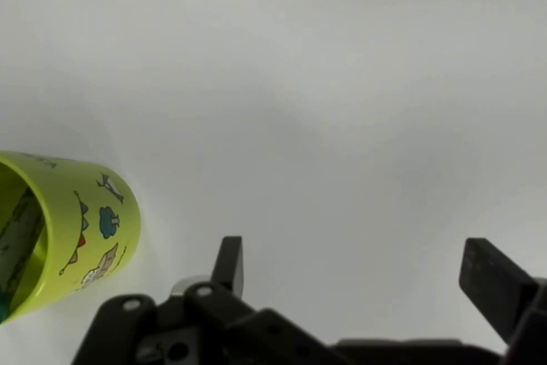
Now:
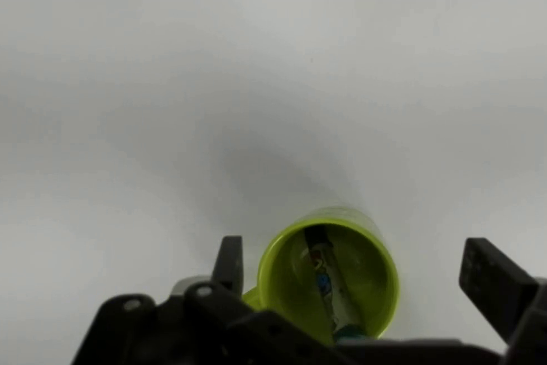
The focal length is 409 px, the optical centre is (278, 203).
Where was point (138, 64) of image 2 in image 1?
out of view
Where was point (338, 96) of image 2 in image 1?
[92, 30]
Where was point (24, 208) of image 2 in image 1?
out of view
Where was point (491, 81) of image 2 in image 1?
[257, 27]
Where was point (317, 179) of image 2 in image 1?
[66, 127]
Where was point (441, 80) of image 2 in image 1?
[204, 21]
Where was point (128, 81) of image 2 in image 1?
out of view
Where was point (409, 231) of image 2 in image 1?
[166, 194]
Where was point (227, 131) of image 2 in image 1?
out of view
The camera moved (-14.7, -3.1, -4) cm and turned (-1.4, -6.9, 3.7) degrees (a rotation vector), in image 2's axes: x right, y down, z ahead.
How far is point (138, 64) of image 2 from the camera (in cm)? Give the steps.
Same point in image 1: out of view, so can't triangulate
Depth ≈ 36.4 cm
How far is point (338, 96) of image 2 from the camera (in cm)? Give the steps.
Same point in image 1: (92, 30)
Lens distortion: small
Corrected for the turn = (92, 30) rotated by (1.4, 6.9, -3.7) degrees = (137, 37)
Parallax in x = 137 − 338 = -201 px
Pixels from centre = 137 − 278 = -141 px
Depth = (focal length × move right − pixels from centre × move ahead) / parallax = (409 × (-14.7) − (-141) × (-4)) / (-201) = (-6012.3 − 564) / (-201) = -6576.3 / (-201) = 32.7 cm
